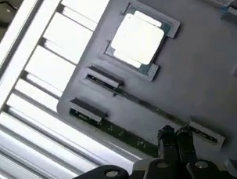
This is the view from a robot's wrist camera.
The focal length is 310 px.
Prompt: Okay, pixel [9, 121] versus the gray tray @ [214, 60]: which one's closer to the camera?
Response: The gray tray @ [214, 60]

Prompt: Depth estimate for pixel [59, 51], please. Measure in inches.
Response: 13 in

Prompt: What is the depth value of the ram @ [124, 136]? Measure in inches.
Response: 12 in

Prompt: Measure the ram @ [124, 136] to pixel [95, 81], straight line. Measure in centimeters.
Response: 6 cm

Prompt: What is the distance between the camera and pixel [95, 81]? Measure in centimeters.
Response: 29 cm

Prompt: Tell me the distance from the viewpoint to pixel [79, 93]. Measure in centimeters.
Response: 32 cm

